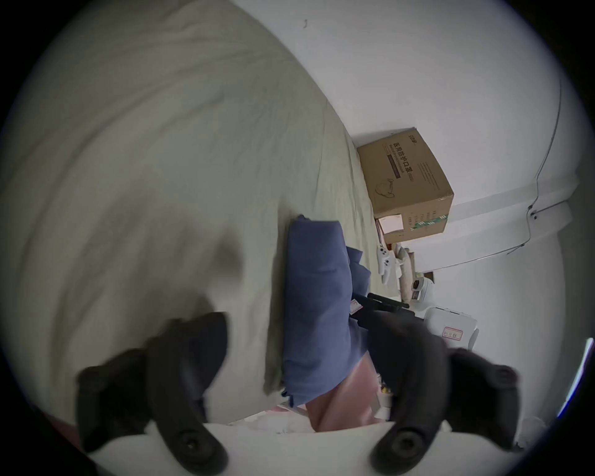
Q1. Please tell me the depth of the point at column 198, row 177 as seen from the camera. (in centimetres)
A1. roughly 12 cm

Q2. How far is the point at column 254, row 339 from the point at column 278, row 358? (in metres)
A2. roughly 0.04 m

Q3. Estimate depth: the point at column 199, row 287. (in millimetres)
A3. roughly 103 mm

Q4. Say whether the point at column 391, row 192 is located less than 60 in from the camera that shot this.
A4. yes

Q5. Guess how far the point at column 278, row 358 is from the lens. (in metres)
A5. roughly 0.14 m

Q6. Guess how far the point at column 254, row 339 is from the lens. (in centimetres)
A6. roughly 13 cm

